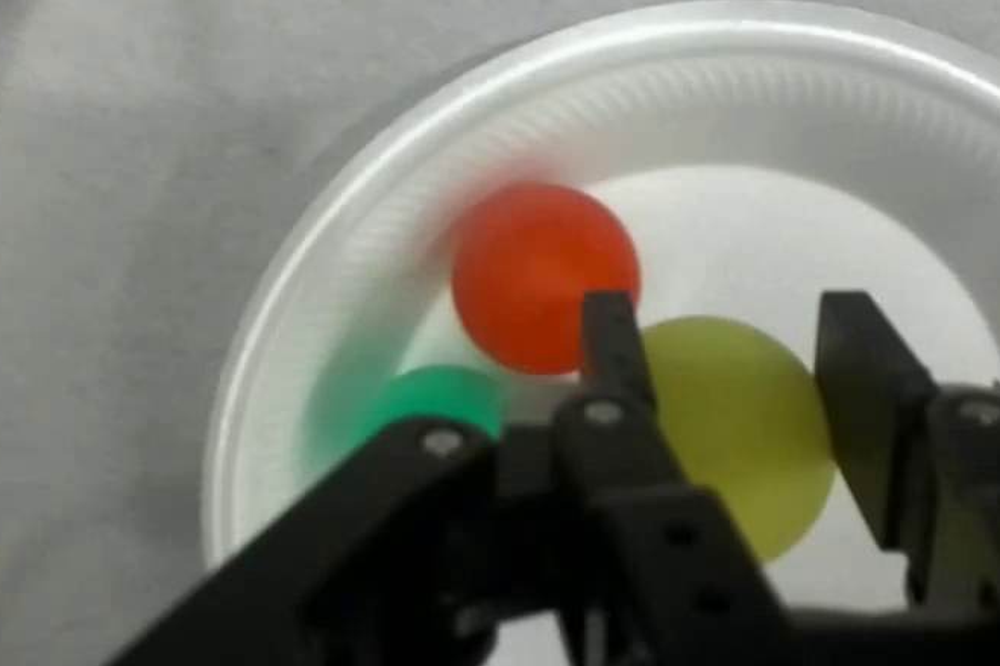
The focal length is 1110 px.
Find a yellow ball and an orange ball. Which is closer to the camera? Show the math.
Yellow ball: pixel (744, 424), depth ~ 16.0 cm
Orange ball: pixel (542, 241), depth ~ 22.0 cm
Comparison: 16.0 < 22.0
Closer to the camera: yellow ball
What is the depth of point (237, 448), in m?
0.228
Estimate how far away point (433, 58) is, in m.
0.241
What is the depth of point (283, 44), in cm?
23.9
